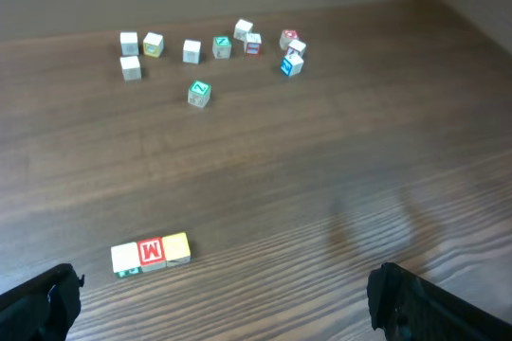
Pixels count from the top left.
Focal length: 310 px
Operator: Suppose someone insists the pale cube seen at [243, 28] is not farther from the camera than the yellow-faced cube seen at [175, 245]. Are they wrong or right?
Robot: wrong
Operator: If you edit the photo so the blue-marked cube seen at [291, 65] and the yellow-faced cube seen at [175, 245] trade places, would the yellow-faced cube seen at [175, 245] then be on the left or right of the blue-marked cube seen at [291, 65]?
Robot: right
Operator: Pulled directly away from the camera, would the pale cube seen at [243, 28] lead the way ahead of the yellow-faced cube seen at [175, 245]?
Robot: yes
Operator: With image x growing to the right, if the target is the yellow-faced cube seen at [175, 245] and the gripper is at the blue-marked cube seen at [291, 65], is the error (target x minus gripper x) positive or negative?
Robot: negative
